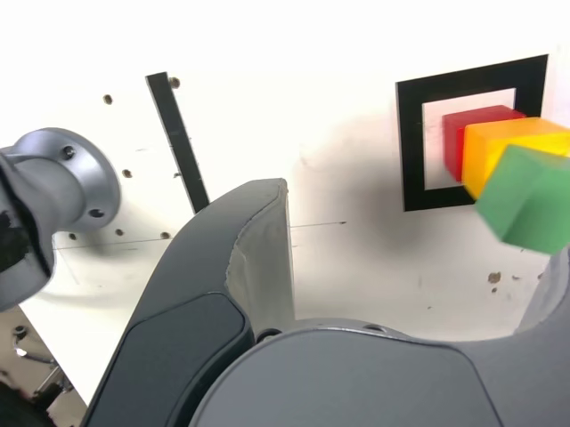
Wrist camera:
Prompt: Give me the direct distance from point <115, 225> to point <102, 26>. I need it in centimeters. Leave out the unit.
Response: 18

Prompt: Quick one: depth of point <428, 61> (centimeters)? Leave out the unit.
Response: 24

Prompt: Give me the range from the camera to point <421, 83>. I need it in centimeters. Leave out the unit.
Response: 25

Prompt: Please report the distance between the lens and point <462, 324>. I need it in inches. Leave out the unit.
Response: 13

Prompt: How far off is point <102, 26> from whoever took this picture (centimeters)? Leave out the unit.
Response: 27

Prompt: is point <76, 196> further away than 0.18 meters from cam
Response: yes

